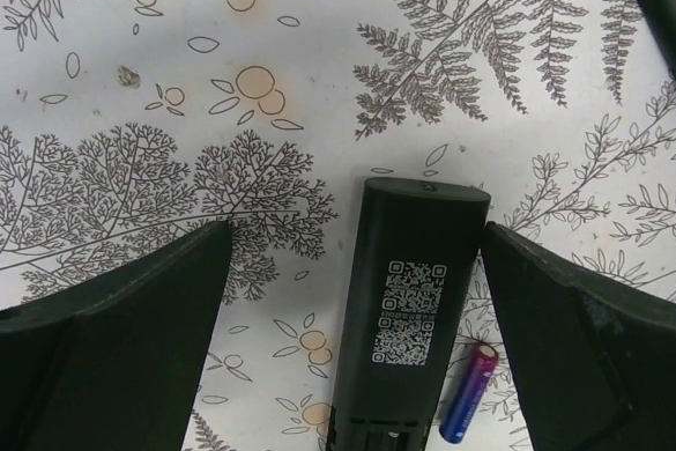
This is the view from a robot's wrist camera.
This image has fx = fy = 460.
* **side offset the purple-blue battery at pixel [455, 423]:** right by 0.039 m
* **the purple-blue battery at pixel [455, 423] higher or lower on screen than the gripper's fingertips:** lower
